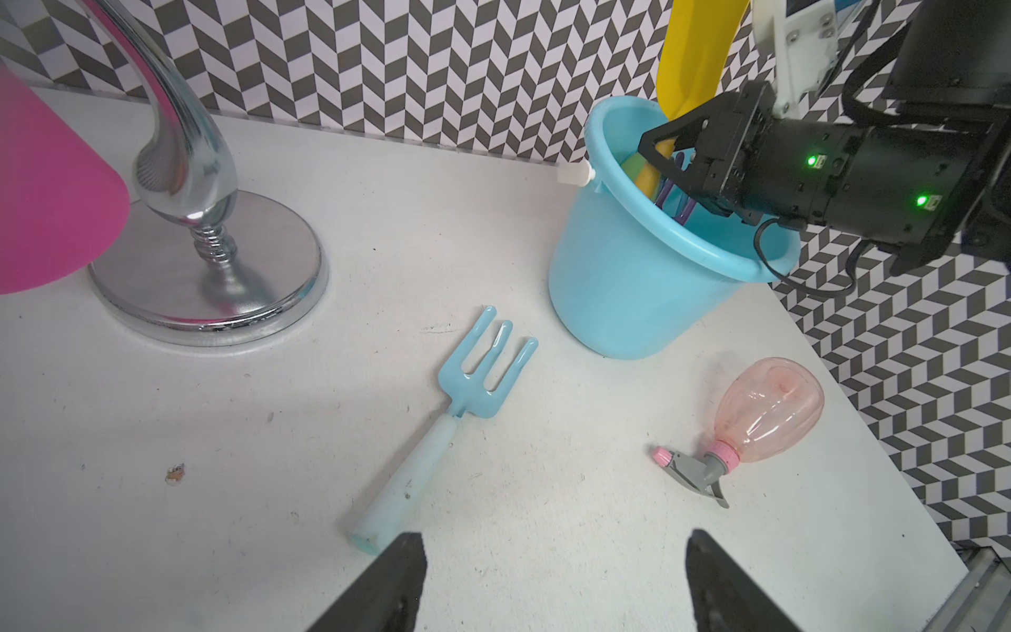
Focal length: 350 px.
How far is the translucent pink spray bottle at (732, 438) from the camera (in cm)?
38.5
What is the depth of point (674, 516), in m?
0.341
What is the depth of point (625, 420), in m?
0.378
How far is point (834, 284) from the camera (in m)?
0.614
